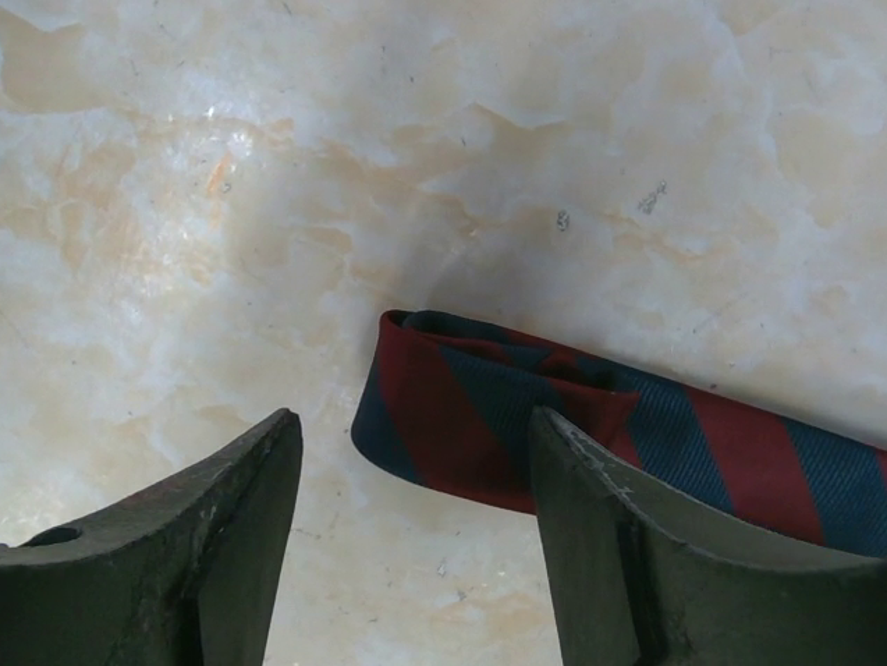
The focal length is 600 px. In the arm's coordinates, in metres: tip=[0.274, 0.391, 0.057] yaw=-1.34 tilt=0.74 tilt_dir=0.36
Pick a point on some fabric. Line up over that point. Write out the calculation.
Fabric: at (465, 372)
Where the gripper would land: (423, 404)
Error right in the image ≈ 0.011 m
Error up in the image ≈ 0.009 m
Image right, in the arm's axes = (cos(yaw), sin(yaw)) = (cos(-1.34), sin(-1.34)) = (0.229, -0.973)
Image up, in the arm's axes = (-sin(yaw), cos(yaw)) = (0.973, 0.229)
Move = error right * image right + error up * image up = 0.011 * (0.229, -0.973) + 0.009 * (0.973, 0.229) = (0.011, -0.009) m
New position = tip + move = (0.274, 0.391) + (0.011, -0.009) = (0.285, 0.382) m
Distance to move = sqrt(0.011^2 + (-0.009)^2) = 0.014 m
Lined up already (within 0.02 m)? 0.014 < 0.02, so yes
